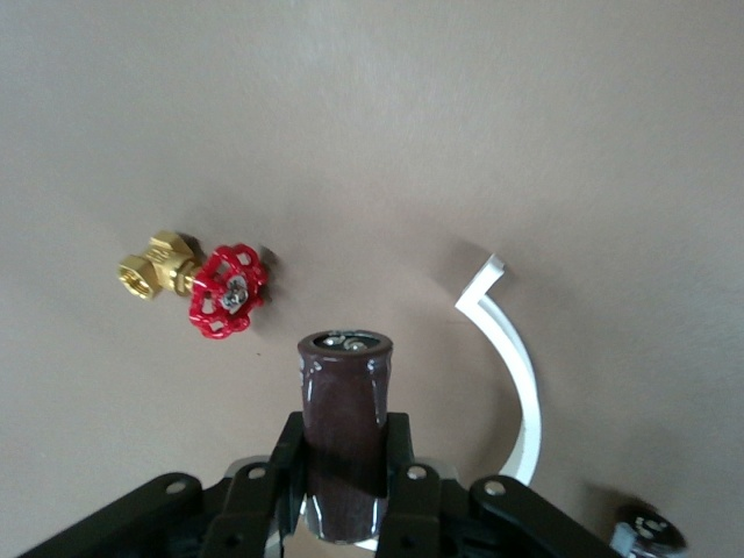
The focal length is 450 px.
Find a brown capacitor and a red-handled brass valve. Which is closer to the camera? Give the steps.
Brown capacitor: at (344, 448), depth ≈ 13.8 cm
Red-handled brass valve: at (200, 283), depth ≈ 21.4 cm
Depths: 13.8 < 21.4
Closer: brown capacitor
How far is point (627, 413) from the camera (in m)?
0.22
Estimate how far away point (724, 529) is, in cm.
22.2
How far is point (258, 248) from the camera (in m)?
0.25
